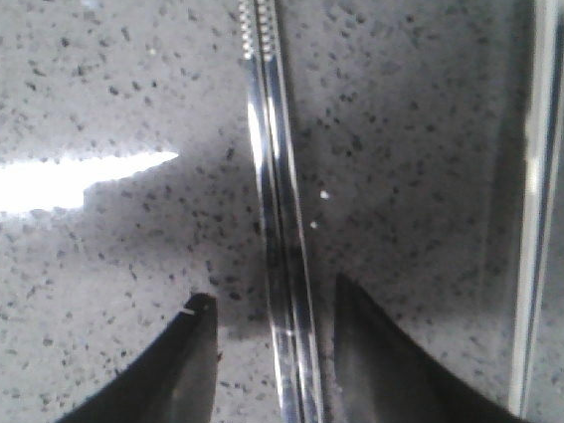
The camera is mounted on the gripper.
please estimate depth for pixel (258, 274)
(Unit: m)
0.131m
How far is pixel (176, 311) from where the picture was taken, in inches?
5.3in
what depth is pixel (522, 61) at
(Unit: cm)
11.6cm
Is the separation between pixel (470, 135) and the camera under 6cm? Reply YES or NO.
NO
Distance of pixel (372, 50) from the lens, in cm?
11.4cm
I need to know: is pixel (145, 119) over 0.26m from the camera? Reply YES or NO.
NO
